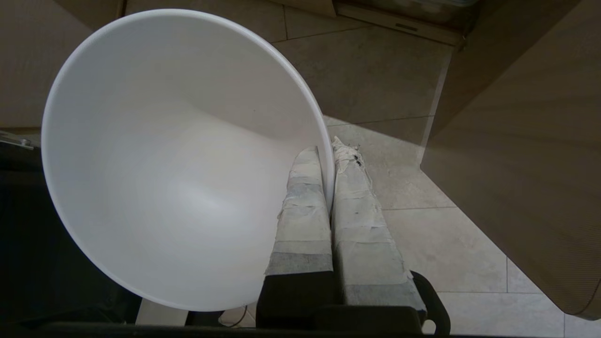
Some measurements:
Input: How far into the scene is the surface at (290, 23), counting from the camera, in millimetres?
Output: 1115
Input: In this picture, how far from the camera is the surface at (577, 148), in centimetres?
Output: 30
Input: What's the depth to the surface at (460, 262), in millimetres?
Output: 1145
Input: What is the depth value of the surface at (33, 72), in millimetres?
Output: 1024
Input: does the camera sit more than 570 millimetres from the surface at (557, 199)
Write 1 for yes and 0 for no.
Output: 0
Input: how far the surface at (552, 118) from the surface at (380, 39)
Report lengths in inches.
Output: 32
